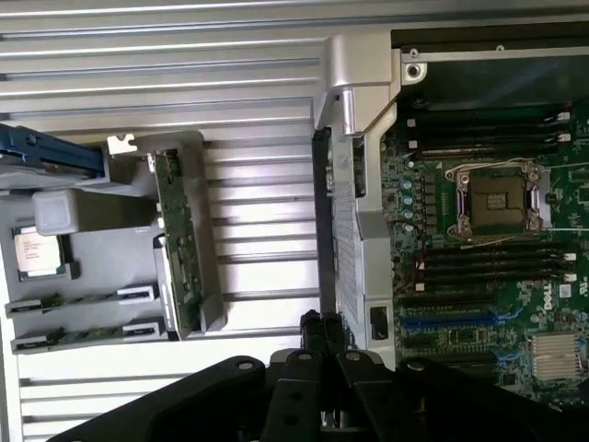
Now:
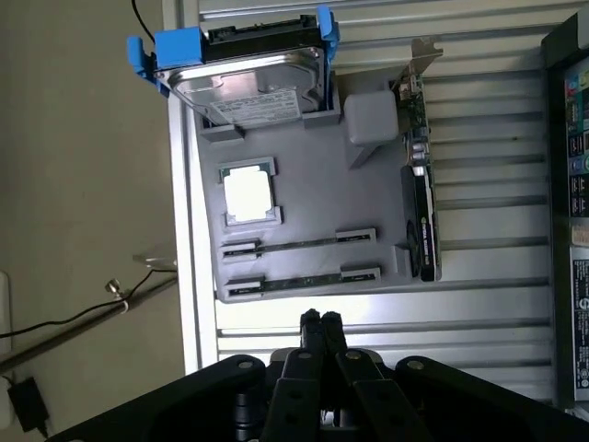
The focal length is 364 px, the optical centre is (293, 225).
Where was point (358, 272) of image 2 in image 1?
[139, 326]
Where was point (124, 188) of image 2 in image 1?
hidden
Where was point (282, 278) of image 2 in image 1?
[78, 330]
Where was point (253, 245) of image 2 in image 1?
[39, 301]
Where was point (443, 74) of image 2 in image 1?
[225, 139]
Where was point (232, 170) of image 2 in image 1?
[23, 229]
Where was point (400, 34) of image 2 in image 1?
[189, 100]
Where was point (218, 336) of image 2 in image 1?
[22, 386]
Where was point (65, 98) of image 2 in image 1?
out of view
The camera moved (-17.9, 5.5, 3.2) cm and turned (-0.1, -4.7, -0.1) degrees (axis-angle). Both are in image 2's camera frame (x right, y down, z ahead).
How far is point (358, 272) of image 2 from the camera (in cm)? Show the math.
Match in image 1: (139, 326)
Lens distortion: small
Without the rotation = (139, 326) rotated by (0.1, 4.7, 0.1) degrees = (173, 322)
Parallax in x = 173 - 358 = -185 px
Pixels from centre = 173 - 293 = -120 px
Depth = (focal length * move right - pixels from centre * move ahead) / parallax = (364 * (-17.9) - (-120) * 3.2) / (-185) = (-6515.6 - (-384)) / (-185) = -6131.6 / (-185) = 33.1 cm
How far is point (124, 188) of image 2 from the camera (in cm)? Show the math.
Match in image 1: hidden, so can't triangulate
Depth by eye ≈ 128.3 cm
